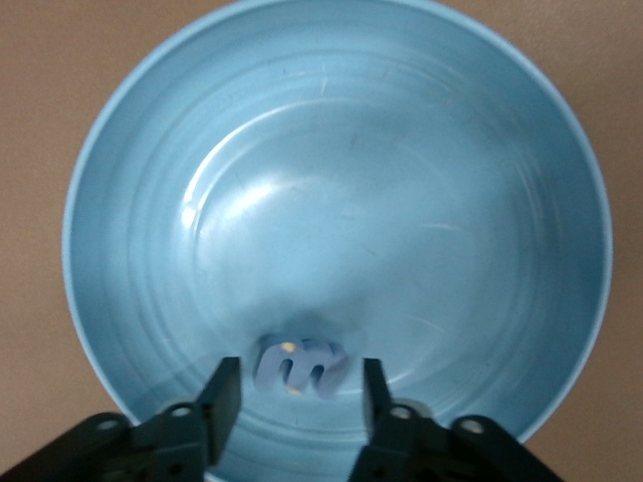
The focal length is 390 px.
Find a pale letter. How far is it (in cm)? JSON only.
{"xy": [297, 365], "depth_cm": 16.7}
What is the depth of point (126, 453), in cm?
10.4
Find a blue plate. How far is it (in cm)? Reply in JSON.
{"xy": [452, 200], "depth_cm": 15.3}
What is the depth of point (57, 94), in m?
0.155
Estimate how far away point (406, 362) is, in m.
0.169
